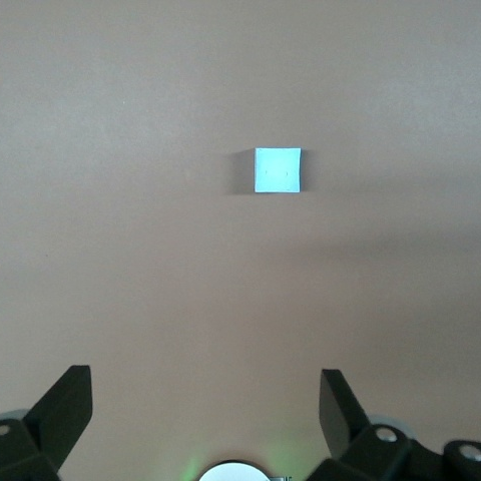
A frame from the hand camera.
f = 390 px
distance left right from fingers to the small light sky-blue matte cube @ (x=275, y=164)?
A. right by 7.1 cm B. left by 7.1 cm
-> A
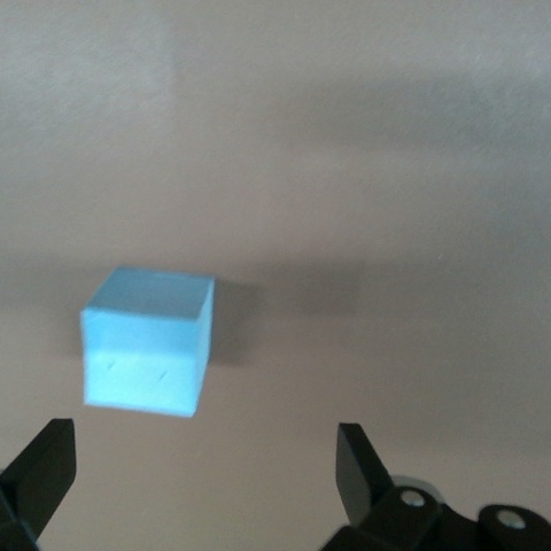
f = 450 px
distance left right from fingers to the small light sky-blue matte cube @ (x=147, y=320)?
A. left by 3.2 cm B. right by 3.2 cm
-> A
